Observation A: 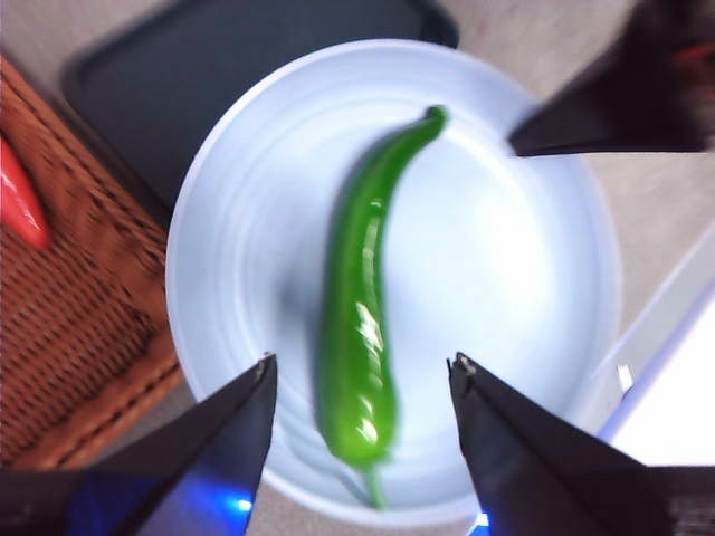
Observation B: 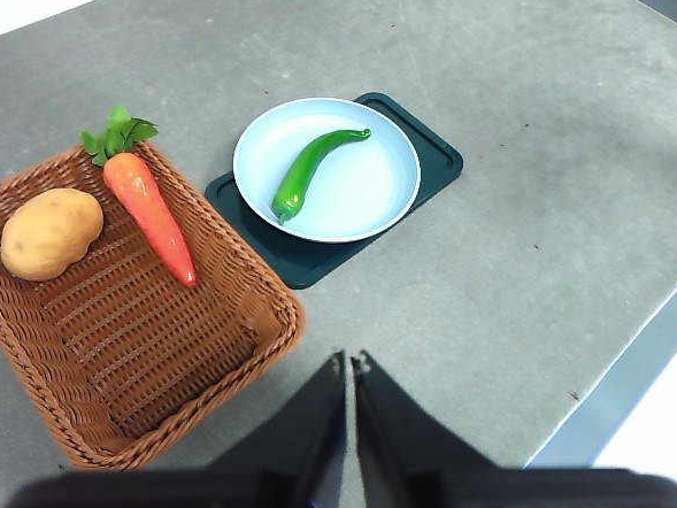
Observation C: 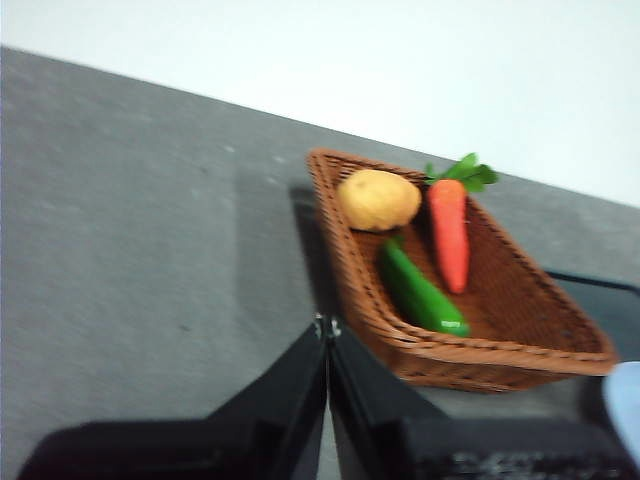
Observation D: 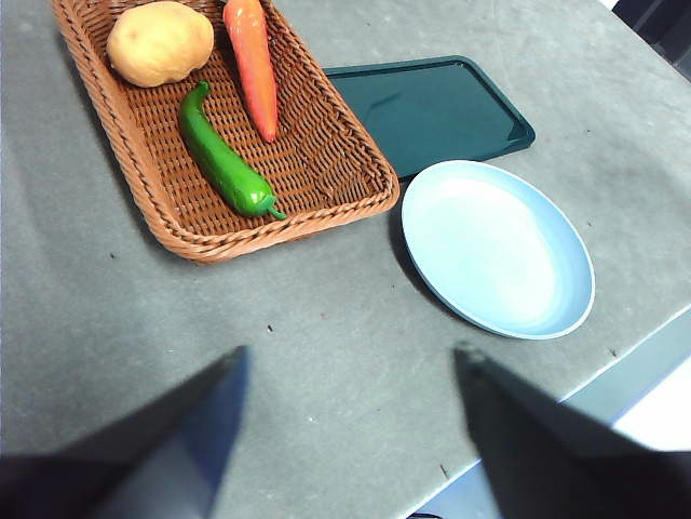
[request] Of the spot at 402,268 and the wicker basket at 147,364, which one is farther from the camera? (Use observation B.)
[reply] I think the spot at 402,268.
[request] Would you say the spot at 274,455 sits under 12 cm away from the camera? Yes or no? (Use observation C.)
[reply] yes
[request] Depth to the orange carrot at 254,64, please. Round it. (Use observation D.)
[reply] Approximately 44 cm.
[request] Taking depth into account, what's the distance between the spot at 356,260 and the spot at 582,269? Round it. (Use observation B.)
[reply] ~24 cm
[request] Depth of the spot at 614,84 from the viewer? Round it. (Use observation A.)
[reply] I'd estimate 20 cm.
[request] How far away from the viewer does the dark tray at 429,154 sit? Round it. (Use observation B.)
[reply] I'd estimate 62 cm.
